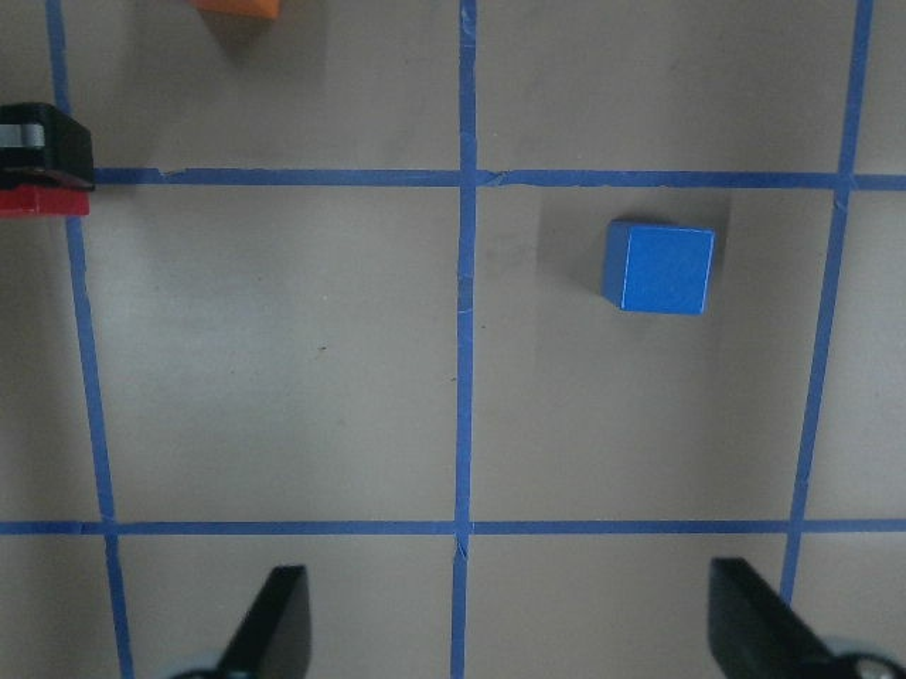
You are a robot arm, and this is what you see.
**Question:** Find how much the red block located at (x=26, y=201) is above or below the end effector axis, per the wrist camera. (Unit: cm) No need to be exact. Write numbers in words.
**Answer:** up eleven centimetres

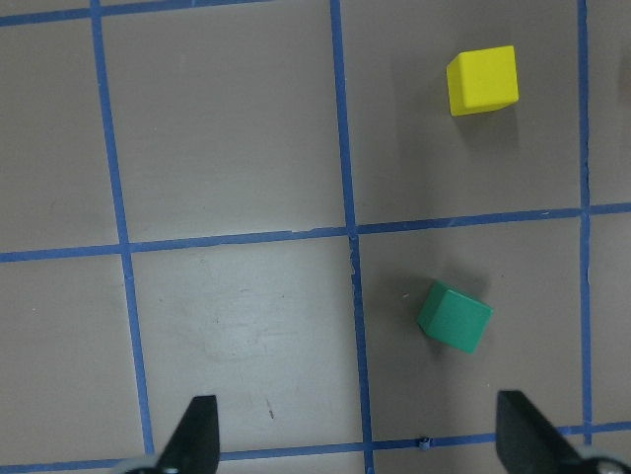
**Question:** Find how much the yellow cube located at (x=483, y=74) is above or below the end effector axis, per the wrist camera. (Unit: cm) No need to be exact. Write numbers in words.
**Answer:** up eighteen centimetres

